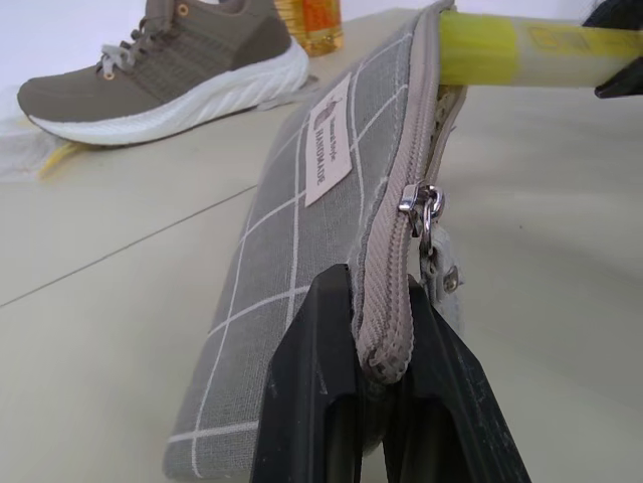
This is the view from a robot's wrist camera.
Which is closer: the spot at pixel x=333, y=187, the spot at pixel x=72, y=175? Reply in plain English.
Of the spot at pixel x=333, y=187 and the spot at pixel x=72, y=175, the camera is closer to the spot at pixel x=333, y=187.
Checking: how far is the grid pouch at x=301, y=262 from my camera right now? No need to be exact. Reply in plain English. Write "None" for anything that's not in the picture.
Relative to the camera, the grid pouch at x=301, y=262 sits at a depth of 124 millimeters.
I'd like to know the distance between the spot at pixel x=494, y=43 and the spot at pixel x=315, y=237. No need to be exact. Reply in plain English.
The direct distance between the spot at pixel x=494, y=43 and the spot at pixel x=315, y=237 works out to 97 millimeters.
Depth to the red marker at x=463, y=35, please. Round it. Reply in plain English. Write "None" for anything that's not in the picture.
None
